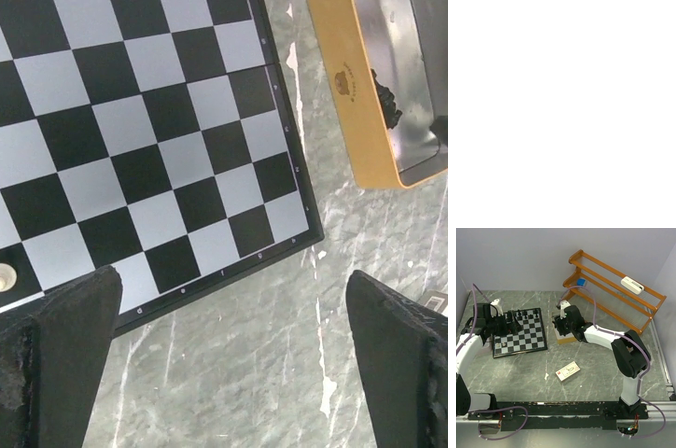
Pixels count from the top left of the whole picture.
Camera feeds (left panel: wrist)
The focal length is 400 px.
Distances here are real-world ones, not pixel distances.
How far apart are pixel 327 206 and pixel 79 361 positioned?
10.68 inches

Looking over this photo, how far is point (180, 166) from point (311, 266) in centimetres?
14.7

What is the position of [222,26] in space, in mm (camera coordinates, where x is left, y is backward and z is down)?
(0, -278, -136)

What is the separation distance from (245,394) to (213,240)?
136mm

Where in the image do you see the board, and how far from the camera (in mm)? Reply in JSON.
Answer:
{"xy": [87, 140], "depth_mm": 248}

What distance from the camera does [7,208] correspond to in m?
0.234

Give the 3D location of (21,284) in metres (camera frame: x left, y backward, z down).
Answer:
(0.117, -0.240, 0.035)

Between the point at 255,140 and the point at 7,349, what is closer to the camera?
the point at 7,349

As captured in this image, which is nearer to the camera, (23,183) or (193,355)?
(23,183)

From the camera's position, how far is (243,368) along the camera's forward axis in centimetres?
32.4

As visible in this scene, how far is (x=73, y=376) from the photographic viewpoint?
11.1 cm

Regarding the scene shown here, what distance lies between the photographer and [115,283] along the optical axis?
5.71 inches

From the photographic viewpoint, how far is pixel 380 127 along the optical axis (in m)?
0.304

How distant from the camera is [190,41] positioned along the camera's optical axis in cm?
26.9

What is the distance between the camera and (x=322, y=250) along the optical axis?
1.138 feet

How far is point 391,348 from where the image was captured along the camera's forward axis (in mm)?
98

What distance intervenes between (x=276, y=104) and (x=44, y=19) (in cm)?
15.8

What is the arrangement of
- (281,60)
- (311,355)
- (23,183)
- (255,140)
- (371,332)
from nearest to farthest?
(371,332)
(23,183)
(255,140)
(281,60)
(311,355)
